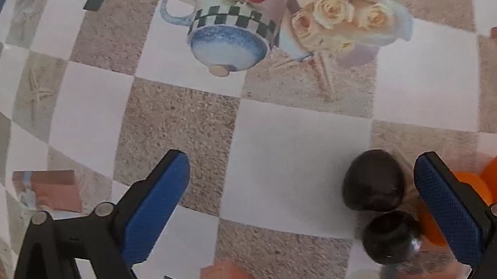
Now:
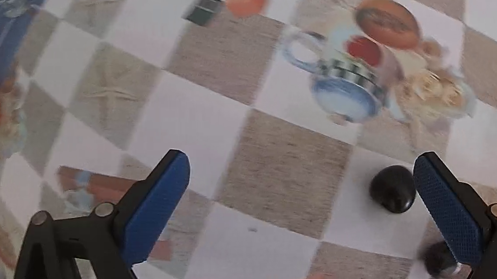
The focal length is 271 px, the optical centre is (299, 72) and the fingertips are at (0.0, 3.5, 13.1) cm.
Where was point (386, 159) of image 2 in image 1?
[288, 111]
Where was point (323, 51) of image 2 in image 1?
[199, 0]
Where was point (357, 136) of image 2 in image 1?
[243, 87]
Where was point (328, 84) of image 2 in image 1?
[204, 34]
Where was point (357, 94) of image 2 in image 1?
[240, 38]
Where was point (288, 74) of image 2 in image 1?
[167, 34]
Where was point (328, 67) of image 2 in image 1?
[204, 15]
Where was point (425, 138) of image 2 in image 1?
[338, 76]
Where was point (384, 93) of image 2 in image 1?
[273, 29]
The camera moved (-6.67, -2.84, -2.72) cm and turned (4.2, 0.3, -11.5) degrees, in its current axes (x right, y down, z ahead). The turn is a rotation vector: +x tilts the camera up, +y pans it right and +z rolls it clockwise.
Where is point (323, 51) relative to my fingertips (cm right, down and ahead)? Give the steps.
Match in image 1: (199, 0)
Lens distortion: small
Without the rotation = (199, 0) rotated by (-4.2, -0.3, 11.5) degrees = (213, 2)
Disparity in x = 213 - 323 = -110 px
Pixels from centre = 213 - 299 = -86 px
Depth = (focal length * move right - pixels from centre * move ahead) / disparity = (271 * (-6.67) - (-86) * (-2.72)) / (-110) = (-1807.57 - 233.92) / (-110) = -2041.49 / (-110) = 18.6 cm
Right of the camera = (x - centre x) * depth / focal length = (323 - 299) * 18.6 / 271 = 1.6 cm
Down from the camera = (y - centre y) * depth / focal length = (51 - 72) * 18.6 / 271 = -1.4 cm
Offset = (right, down, depth) - fingertips = (1.6, -1.4, 18.6) - (0.0, 3.5, 13.1) = (1.6, -4.9, 5.5) cm
If I closed now, would that point be between the fingertips? no
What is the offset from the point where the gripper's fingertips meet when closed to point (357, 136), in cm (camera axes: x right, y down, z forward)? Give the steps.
Match in image 1: (243, 87)
Lens distortion: small
Without the rotation = (243, 87) rotated by (-4.2, -0.3, 11.5) degrees = (237, 95)
Disparity in x = 237 - 357 = -120 px
Pixels from centre = 237 - 299 = -62 px
Depth = (focal length * move right - pixels from centre * move ahead) / disparity = (271 * (-6.67) - (-62) * (-2.72)) / (-120) = (-1807.57 - 168.64) / (-120) = -1976.21 / (-120) = 16.5 cm
Right of the camera = (x - centre x) * depth / focal length = (357 - 299) * 16.5 / 271 = 3.5 cm
Down from the camera = (y - centre y) * depth / focal length = (136 - 72) * 16.5 / 271 = 3.9 cm
Offset = (right, down, depth) - fingertips = (3.5, 3.9, 16.5) - (0.0, 3.5, 13.1) = (3.5, 0.4, 3.4) cm
If I closed now, would that point be between the fingertips? no
